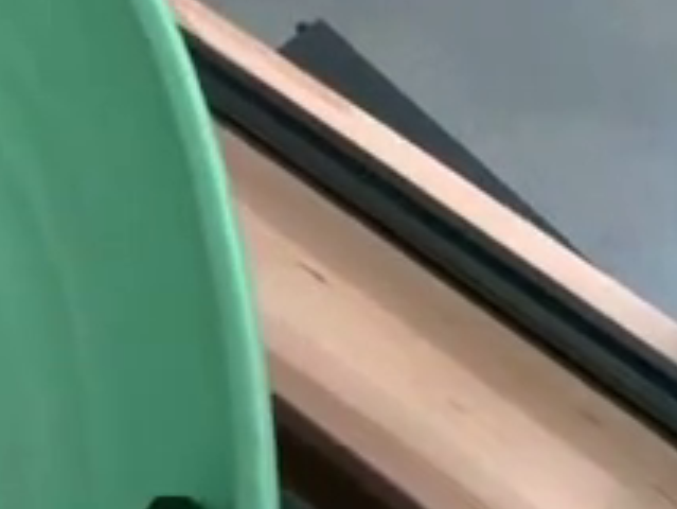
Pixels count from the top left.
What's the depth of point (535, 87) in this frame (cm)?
151.8
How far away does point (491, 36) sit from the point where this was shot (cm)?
154.8
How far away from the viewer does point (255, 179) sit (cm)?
47.6
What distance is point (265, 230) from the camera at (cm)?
46.7
